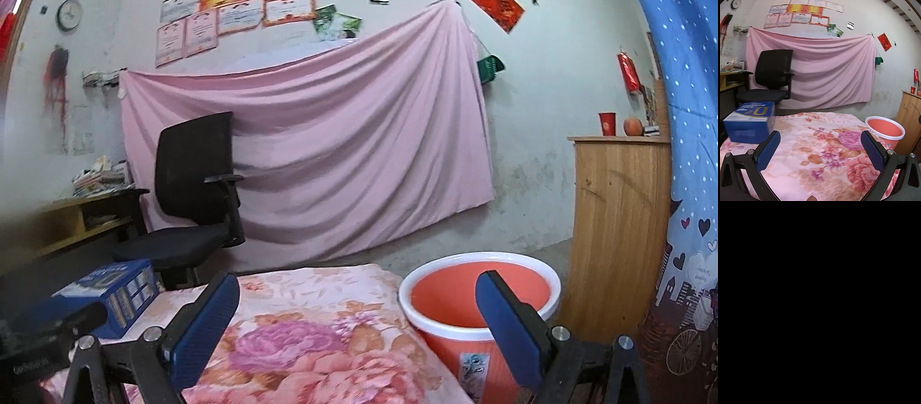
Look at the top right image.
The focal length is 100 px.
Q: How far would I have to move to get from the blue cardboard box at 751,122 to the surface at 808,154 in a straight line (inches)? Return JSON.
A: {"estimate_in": 6.4}
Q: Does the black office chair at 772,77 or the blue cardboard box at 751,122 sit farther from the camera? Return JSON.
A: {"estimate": "black office chair"}
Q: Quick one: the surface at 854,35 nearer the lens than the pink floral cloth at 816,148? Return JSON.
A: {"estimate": false}
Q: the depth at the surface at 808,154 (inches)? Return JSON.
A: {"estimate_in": 7.9}
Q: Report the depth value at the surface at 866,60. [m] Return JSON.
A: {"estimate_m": 1.210}
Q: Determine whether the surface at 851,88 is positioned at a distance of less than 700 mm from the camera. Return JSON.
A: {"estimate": false}
